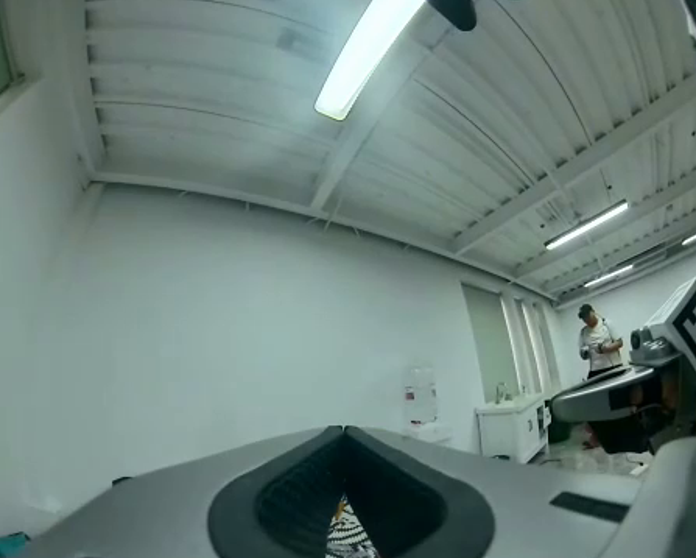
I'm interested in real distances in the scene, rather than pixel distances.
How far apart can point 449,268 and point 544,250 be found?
1861 millimetres

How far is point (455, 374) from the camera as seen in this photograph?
227.0 centimetres

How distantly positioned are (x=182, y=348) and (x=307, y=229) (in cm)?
144.5

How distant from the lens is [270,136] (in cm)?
161.2

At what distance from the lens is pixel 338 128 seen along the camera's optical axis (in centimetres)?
162.4

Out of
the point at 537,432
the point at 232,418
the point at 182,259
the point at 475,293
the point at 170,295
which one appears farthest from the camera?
the point at 475,293

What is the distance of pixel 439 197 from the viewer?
231.5 cm

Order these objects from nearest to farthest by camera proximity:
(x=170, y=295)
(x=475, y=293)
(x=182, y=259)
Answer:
1. (x=170, y=295)
2. (x=182, y=259)
3. (x=475, y=293)

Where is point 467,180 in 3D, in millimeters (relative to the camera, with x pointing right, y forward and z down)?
(1152, 2103, -977)

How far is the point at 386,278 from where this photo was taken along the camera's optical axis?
2.388 metres

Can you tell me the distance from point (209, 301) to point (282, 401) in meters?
0.863

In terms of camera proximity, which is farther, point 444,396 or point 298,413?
point 444,396

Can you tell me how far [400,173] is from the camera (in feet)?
6.686

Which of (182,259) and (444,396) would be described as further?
(444,396)

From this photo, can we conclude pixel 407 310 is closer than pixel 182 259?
No

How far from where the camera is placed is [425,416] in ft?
5.091

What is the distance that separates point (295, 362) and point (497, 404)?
7.943ft

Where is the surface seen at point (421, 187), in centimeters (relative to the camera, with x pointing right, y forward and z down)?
(70.4, 219.5, -89.0)

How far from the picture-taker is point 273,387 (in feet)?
4.709

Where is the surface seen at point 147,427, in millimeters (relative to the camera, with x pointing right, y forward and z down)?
(-1198, 954, 849)

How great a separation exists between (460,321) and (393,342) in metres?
1.138

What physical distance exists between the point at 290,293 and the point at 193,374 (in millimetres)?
909

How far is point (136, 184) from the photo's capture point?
1565 mm
